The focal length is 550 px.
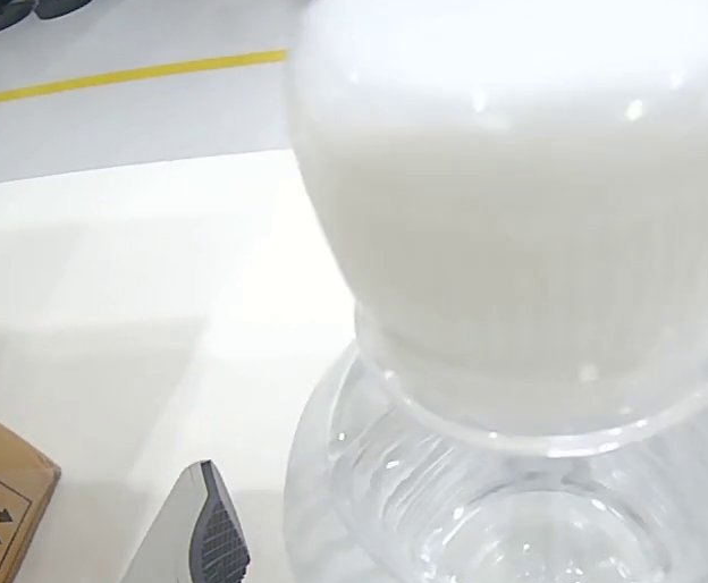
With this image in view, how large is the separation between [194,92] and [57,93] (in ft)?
2.091

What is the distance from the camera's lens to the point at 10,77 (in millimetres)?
2660

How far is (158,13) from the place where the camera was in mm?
2743

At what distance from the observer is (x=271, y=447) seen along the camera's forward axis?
0.240m

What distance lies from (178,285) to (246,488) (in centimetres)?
14.0

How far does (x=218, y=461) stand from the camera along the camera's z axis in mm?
244

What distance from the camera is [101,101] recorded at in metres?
2.243

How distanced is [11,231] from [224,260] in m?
0.175

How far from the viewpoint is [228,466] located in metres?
0.240

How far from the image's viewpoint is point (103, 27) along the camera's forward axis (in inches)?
109.88

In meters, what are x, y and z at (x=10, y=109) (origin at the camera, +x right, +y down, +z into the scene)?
(-1.251, -0.650, 2.420)

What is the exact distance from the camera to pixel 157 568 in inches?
3.72

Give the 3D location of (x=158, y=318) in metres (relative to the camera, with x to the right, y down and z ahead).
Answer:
(-0.102, 0.018, 0.320)

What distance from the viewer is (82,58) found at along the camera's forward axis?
2.584 metres

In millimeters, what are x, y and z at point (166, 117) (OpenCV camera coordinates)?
(-587, -535, 2024)

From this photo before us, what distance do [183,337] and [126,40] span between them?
104.32 inches

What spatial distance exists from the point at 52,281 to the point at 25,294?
0.055 feet
